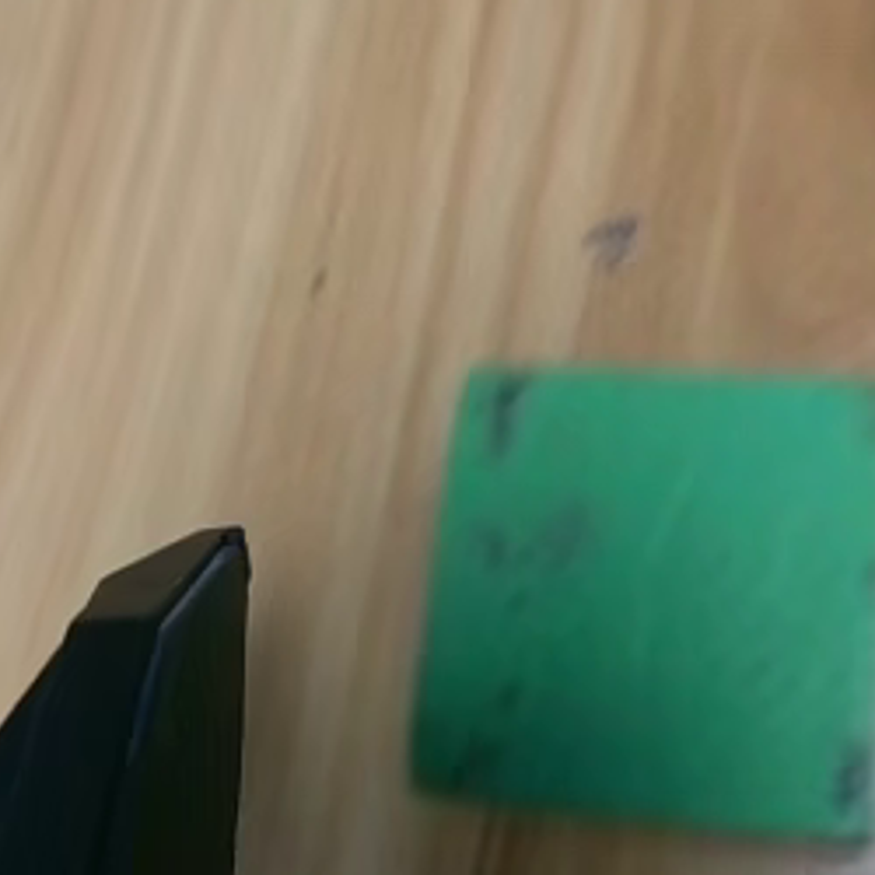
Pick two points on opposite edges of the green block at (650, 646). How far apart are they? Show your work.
Real span ~ 5.0 cm
Edges: (641, 821), (666, 377)
Apparent span = sqrt((666 - 641)**2 + (821 - 377)**2) = 445 px
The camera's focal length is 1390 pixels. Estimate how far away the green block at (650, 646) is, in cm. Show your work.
Distance from the camera = focal length * real span / apparent span = 1390 * 5.0 / 445 = 15.6 cm
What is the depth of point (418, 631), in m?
0.161
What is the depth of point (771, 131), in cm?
17.6
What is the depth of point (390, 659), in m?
0.161
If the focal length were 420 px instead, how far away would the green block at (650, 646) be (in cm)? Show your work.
Distance from the camera = focal length * real span / apparent span = 420 * 5.0 / 445 = 4.7 cm
